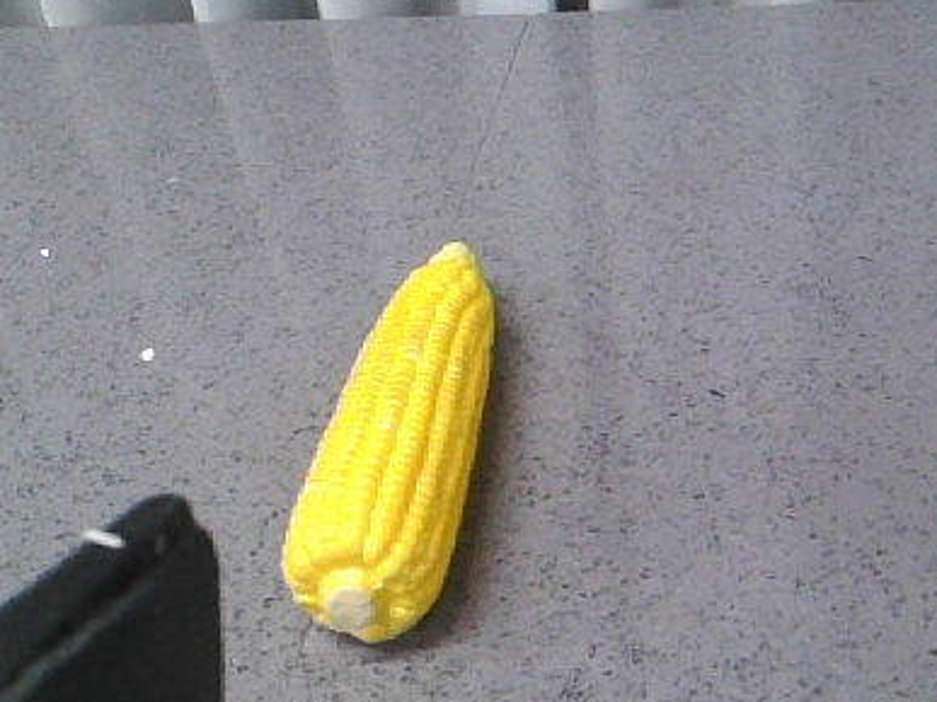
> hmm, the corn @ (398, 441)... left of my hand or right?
left
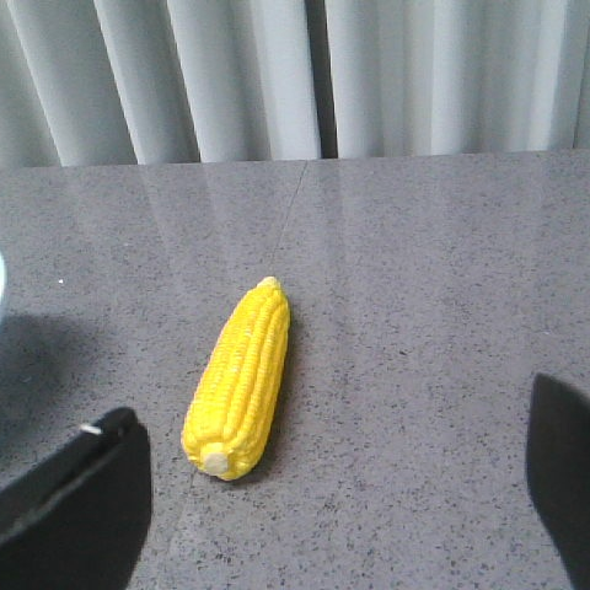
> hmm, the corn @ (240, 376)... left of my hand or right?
left
